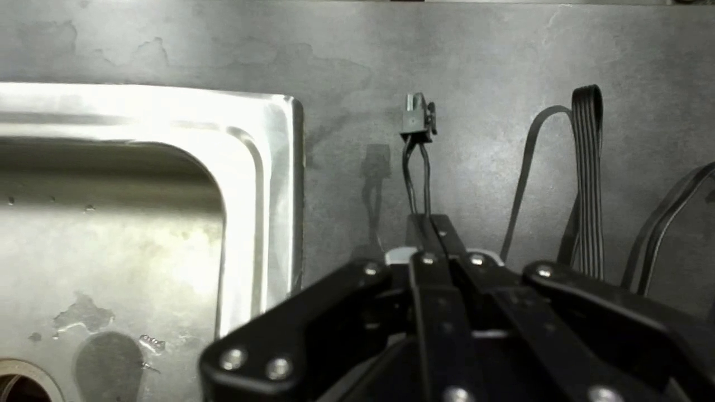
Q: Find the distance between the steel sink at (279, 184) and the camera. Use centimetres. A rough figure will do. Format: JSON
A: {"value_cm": 24}
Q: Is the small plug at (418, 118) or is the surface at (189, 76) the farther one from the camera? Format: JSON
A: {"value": "surface at (189, 76)"}
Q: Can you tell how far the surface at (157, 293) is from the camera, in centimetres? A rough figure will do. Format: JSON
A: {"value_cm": 37}
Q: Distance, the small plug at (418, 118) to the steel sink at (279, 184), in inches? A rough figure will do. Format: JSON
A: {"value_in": 4}
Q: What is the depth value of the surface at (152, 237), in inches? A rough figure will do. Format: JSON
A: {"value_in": 15}
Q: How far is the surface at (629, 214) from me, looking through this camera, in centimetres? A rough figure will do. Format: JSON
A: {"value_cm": 24}
